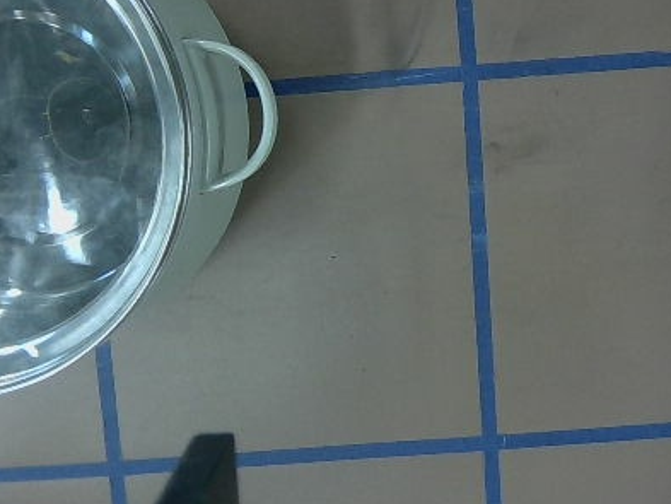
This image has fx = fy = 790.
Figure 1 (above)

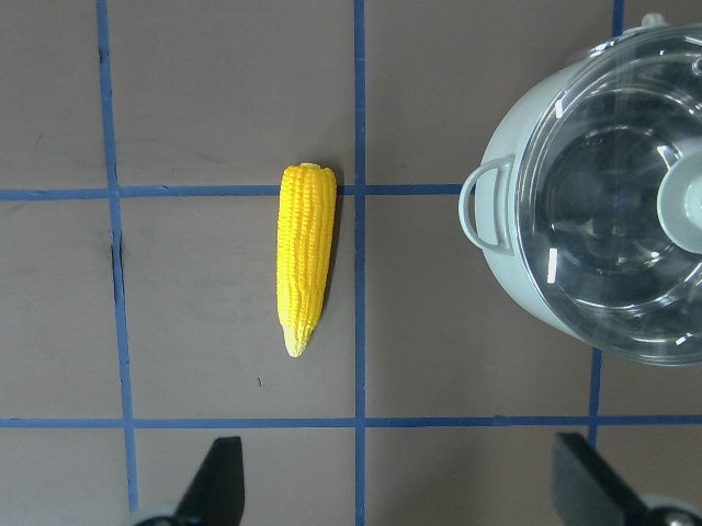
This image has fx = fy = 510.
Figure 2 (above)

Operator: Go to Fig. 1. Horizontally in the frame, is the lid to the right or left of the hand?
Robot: left
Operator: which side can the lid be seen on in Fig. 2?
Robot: right
